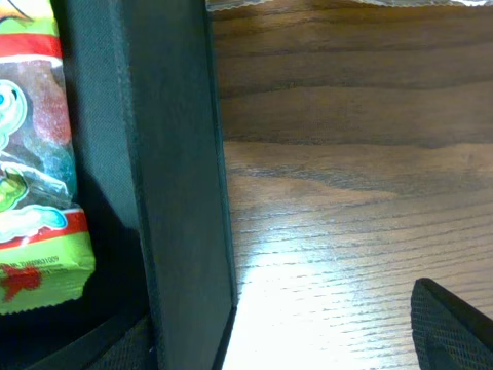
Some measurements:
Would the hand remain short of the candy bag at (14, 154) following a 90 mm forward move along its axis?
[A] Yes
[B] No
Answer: [B] No
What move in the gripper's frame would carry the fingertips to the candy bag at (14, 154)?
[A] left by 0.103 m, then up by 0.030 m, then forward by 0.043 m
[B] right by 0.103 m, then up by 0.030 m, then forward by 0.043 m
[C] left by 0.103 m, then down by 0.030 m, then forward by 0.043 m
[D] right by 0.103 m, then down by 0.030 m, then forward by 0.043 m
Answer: [A] left by 0.103 m, then up by 0.030 m, then forward by 0.043 m
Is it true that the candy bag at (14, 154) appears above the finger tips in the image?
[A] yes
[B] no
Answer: [A] yes
